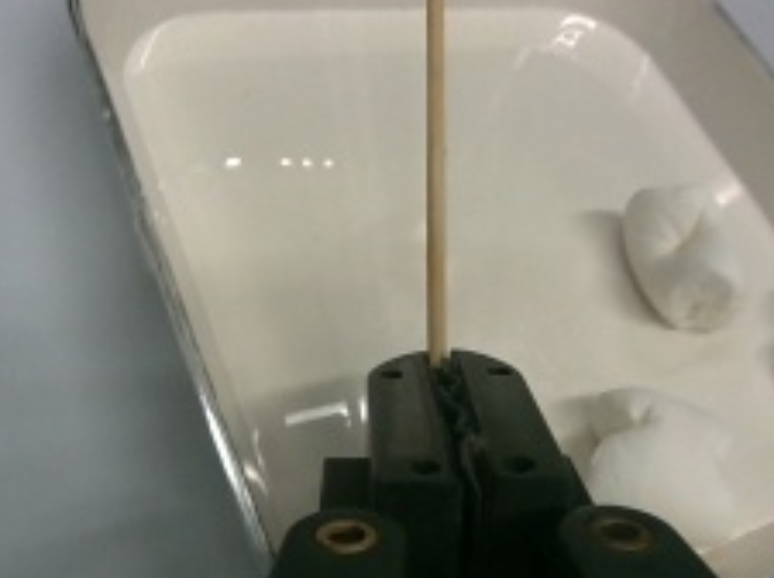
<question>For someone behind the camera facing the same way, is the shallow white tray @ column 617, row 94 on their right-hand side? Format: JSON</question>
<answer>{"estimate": "yes"}</answer>
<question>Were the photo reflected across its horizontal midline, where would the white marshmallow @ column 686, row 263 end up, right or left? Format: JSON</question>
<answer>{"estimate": "right"}</answer>
